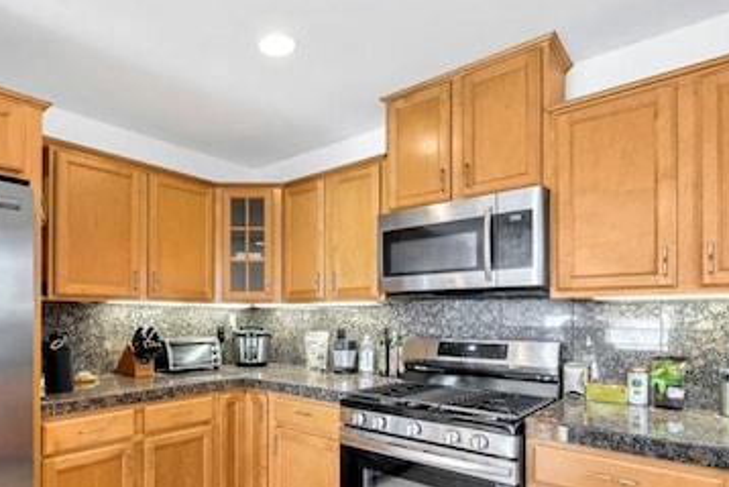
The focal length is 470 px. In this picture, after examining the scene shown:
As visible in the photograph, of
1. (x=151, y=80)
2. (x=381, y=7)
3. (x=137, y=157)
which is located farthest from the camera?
(x=137, y=157)

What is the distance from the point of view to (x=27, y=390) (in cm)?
161

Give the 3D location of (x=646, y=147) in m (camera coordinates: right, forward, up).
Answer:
(1.06, 2.11, 0.33)

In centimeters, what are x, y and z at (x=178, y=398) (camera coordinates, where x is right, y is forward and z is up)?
(-101, 229, -84)

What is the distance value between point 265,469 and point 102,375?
111 centimetres

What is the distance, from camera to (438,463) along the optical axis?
6.09ft

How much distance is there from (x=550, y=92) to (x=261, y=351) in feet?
7.38

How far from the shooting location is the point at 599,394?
2116 mm

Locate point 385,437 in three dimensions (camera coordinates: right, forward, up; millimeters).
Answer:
(79, 2021, -877)

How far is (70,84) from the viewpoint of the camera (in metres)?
2.37

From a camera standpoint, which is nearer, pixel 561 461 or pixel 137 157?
pixel 561 461

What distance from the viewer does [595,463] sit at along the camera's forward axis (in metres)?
1.62

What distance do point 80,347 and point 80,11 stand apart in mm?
1733

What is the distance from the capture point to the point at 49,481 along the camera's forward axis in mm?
1710

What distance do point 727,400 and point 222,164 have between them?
3.22 metres

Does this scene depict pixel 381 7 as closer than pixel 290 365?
Yes

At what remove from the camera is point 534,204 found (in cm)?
221

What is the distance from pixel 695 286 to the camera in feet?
6.38

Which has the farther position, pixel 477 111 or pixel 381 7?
pixel 477 111

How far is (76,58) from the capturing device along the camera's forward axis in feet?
7.03

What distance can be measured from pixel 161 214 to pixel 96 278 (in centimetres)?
59

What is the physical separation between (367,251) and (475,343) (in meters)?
0.80

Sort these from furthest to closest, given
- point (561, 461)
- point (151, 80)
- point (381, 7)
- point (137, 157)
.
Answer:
1. point (137, 157)
2. point (151, 80)
3. point (381, 7)
4. point (561, 461)
